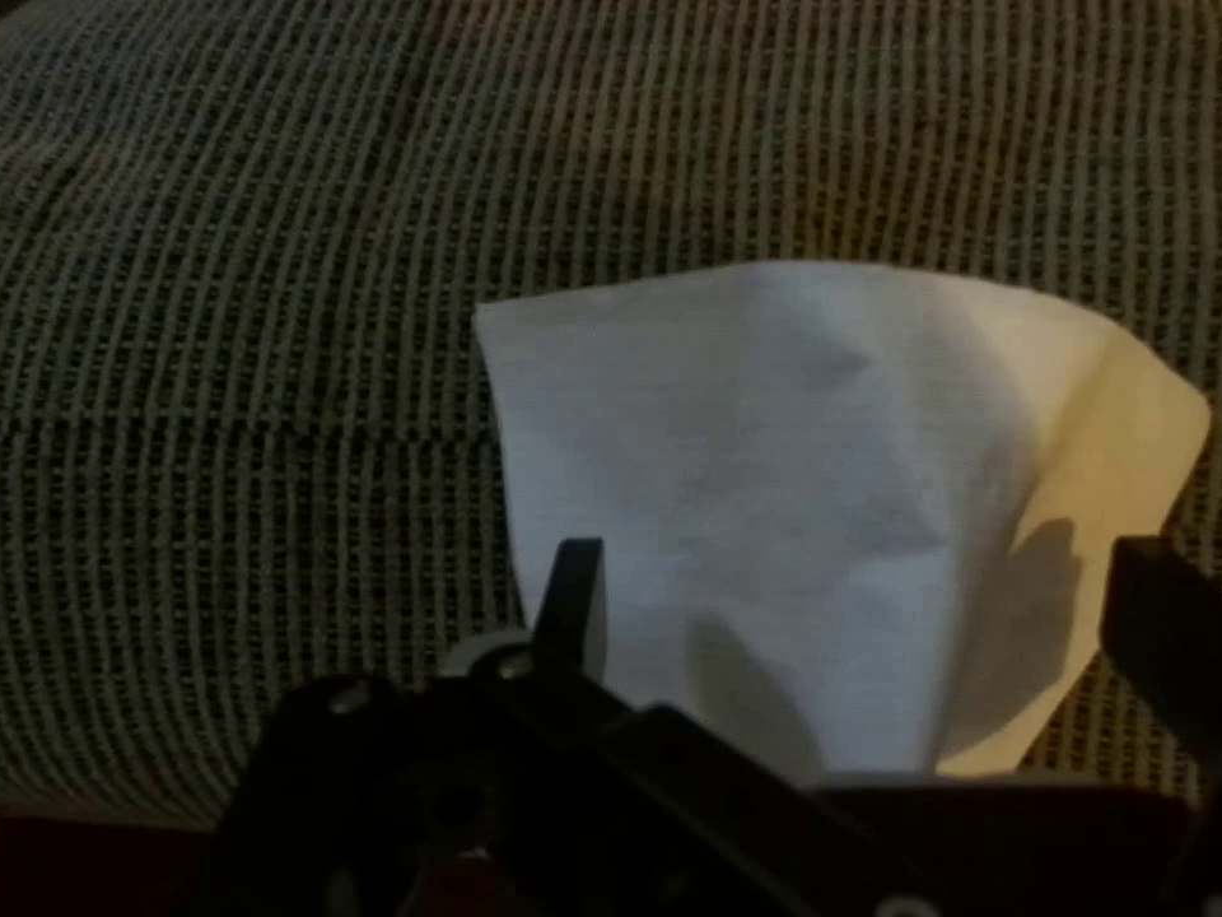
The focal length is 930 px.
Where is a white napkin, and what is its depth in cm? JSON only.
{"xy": [857, 447], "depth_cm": 16.6}
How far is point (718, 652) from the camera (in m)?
0.171
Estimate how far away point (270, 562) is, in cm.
19.0
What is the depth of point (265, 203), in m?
0.206
